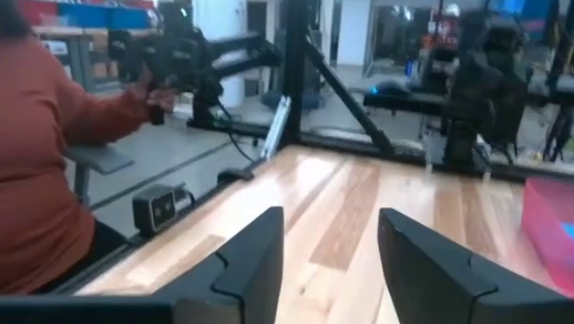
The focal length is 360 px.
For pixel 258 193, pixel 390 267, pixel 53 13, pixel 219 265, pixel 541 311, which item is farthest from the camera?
pixel 53 13

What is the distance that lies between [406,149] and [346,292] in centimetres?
40.7

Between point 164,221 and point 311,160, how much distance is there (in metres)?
0.33

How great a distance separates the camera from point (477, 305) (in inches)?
2.26

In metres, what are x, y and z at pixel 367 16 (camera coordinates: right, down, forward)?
(0.771, -1.398, 3.431)

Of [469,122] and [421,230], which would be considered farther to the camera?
[469,122]

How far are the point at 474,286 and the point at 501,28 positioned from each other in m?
0.57

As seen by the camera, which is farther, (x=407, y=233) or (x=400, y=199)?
(x=400, y=199)

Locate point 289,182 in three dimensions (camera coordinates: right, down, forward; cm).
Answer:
(0.5, 3.4, 60.4)

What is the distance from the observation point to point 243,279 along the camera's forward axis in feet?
0.21

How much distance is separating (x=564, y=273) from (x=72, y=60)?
9.542 ft

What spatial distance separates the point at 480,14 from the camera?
509 millimetres

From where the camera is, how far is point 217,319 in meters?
0.05

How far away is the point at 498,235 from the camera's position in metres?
0.47

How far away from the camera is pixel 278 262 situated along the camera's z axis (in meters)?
0.09

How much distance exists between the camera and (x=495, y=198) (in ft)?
1.88

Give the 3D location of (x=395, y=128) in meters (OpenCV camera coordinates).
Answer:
(0.221, -0.069, 0.731)

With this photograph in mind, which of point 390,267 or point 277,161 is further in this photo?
point 277,161

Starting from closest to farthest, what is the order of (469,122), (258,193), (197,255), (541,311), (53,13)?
(541,311) → (197,255) → (258,193) → (469,122) → (53,13)

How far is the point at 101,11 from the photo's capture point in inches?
98.00

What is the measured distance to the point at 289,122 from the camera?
2.592ft

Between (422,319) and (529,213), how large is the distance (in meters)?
0.50

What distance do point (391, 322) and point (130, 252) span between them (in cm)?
29.7
